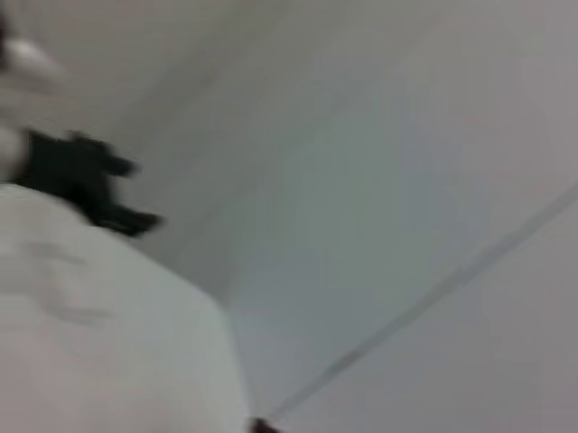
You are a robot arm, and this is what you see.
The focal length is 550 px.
- What's the range from the camera to the spot at pixel <189, 268>?
- 0.843 m
- Determine the distance from the spot at pixel <37, 417> to the spot at pixel <231, 300>.
- 0.402 m
- Distance of the spot at pixel <231, 300> from the lens?
- 0.791 m
- Please give distance of the spot at pixel <409, 323> from the spot at pixel <189, 268>.
- 0.365 m
- Between the spot at pixel <50, 223> and the spot at pixel <37, 417>, which is at greater depth?
- the spot at pixel <50, 223>
- Give me the range from the camera to the spot at pixel <69, 316>.
- 0.503 m
